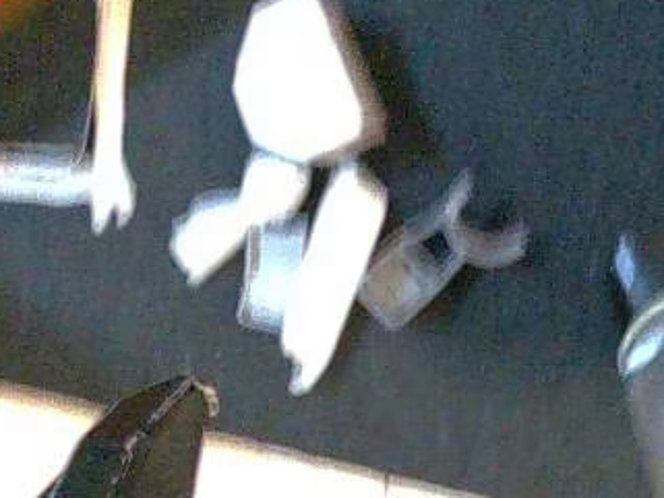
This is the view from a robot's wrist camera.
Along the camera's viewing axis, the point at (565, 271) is 621 millimetres out.
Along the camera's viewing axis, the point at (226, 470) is 723 millimetres out.
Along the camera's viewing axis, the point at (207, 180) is 698 millimetres out.
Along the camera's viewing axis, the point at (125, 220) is 724 millimetres out.
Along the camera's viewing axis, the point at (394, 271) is 647 millimetres out.
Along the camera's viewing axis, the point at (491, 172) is 631 millimetres out.
